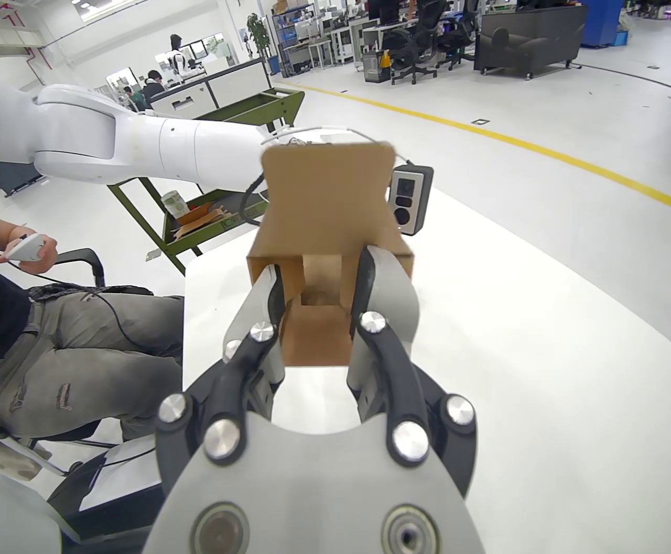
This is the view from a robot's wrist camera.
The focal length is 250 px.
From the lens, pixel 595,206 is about 1.114 m away.
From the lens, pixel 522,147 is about 1.555 m away.
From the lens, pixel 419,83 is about 2.724 m away.
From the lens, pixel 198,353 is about 0.411 m away.
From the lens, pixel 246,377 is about 0.073 m away.
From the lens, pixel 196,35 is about 3.875 m away.
